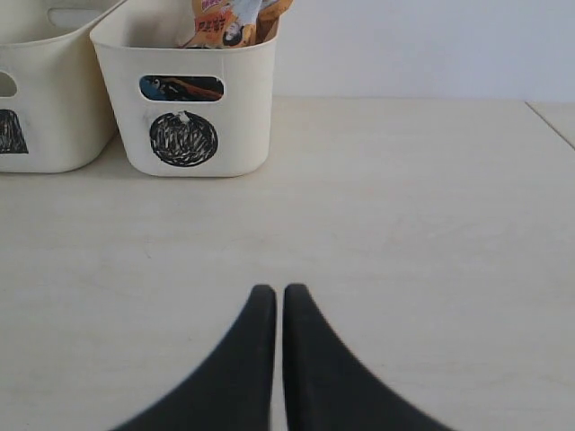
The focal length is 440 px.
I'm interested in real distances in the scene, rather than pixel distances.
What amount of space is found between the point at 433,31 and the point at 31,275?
1.834ft

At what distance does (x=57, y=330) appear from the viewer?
316 millimetres

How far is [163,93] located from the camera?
0.424 m

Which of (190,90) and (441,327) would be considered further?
(190,90)

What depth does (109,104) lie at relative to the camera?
50.2cm

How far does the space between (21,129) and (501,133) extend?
22.19 inches

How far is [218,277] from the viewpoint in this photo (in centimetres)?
36.1

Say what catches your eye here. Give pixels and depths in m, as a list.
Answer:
- circle bin (189, 100): 0.428 m

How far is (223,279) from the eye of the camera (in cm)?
36.0

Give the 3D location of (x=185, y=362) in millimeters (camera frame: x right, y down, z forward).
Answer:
(-67, 111, 298)

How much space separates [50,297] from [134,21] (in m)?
0.350

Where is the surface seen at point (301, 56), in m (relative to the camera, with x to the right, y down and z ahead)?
(0.022, -0.201, 0.633)

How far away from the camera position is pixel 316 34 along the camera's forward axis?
2.022 ft

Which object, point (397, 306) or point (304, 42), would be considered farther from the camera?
point (304, 42)

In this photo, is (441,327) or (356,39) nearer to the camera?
(441,327)

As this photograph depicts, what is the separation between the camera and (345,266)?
376 millimetres

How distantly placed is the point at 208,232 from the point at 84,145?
0.183 m

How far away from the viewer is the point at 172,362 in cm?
29.8
